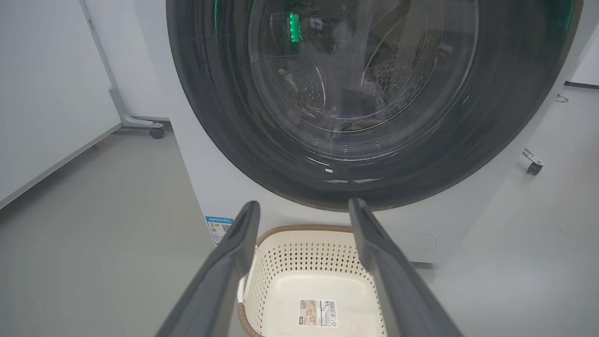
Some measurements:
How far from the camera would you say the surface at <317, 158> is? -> Approximately 39.2 cm.
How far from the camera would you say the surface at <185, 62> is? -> Approximately 29.1 cm.
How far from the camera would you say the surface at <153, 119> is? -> Approximately 106.6 cm.
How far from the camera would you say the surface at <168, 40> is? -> Approximately 28.3 cm.
